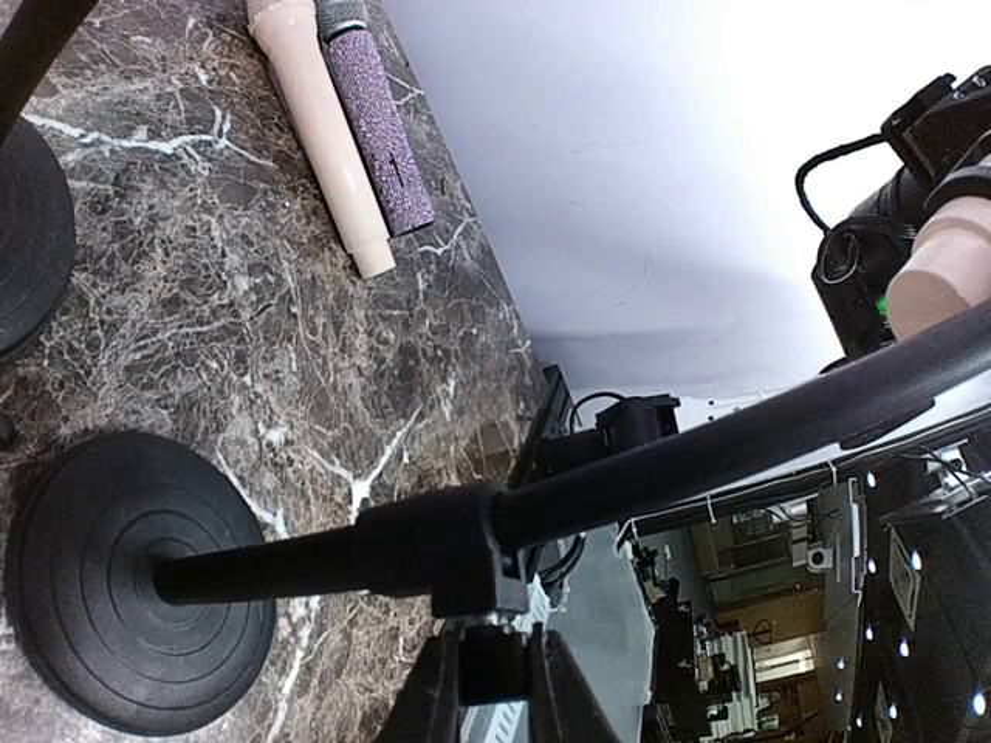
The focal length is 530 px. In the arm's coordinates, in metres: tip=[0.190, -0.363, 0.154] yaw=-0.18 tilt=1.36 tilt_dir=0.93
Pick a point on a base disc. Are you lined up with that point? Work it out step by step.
Base disc: at (149, 666)
Going straight down, the gripper lands at: (152, 643)
Error right in the image ≈ 0.000 m
Error up in the image ≈ -0.008 m
Image right, in the arm's axes = (cos(yaw), sin(yaw)) = (cos(-0.18), sin(-0.18)) = (0.984, -0.179)
Image up, in the arm's axes = (-sin(yaw), cos(yaw)) = (0.179, 0.984)
Move = error right × image right + error up × image up = 0.000 × (0.984, -0.179) + (-0.008) × (0.179, 0.984) = (-0.001, -0.008) m
New position = tip + move = (0.190, -0.363) + (-0.001, -0.008) = (0.189, -0.371) m
Distance to move = √((-0.001)² + (-0.008)²) = 0.008 m
Lined up (within 0.02 m)? 0.008 < 0.02, so yes
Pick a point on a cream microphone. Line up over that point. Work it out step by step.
Cream microphone: at (281, 23)
Going straight down, the gripper lands at: (152, 643)
Error right in the image ≈ -0.082 m (as if seen from straight overhead; perspective puts the point's pixel right of the landing spot)
Error up in the image ≈ 0.348 m
Image right, in the arm's axes = (cos(yaw), sin(yaw)) = (cos(-0.18), sin(-0.18)) = (0.984, -0.179)
Image up, in the arm's axes = (-sin(yaw), cos(yaw)) = (0.179, 0.984)
Move = error right × image right + error up × image up = -0.082 × (0.984, -0.179) + 0.348 × (0.179, 0.984) = (-0.018, 0.357) m
New position = tip + move = (0.190, -0.363) + (-0.018, 0.357) = (0.172, -0.006) m
Distance to move = √((-0.018)² + 0.357²) = 0.357 m
Lined up already (within 0.02 m)? 0.357 ≥ 0.02, so no
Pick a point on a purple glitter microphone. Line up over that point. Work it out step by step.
Purple glitter microphone: at (352, 58)
Going straight down, the gripper lands at: (152, 643)
Error right in the image ≈ -0.018 m (as if seen from straight overhead; perspective puts the point's pixel right of the landing spot)
Error up in the image ≈ 0.419 m
Image right, in the arm's axes = (cos(yaw), sin(yaw)) = (cos(-0.18), sin(-0.18)) = (0.984, -0.179)
Image up, in the arm's axes = (-sin(yaw), cos(yaw)) = (0.179, 0.984)
Move = error right × image right + error up × image up = -0.018 × (0.984, -0.179) + 0.419 × (0.179, 0.984) = (0.057, 0.416) m
New position = tip + move = (0.190, -0.363) + (0.057, 0.416) = (0.247, 0.053) m
Distance to move = √(0.057² + 0.416²) = 0.420 m
Lined up already (within 0.02 m)? 0.420 ≥ 0.02, so no
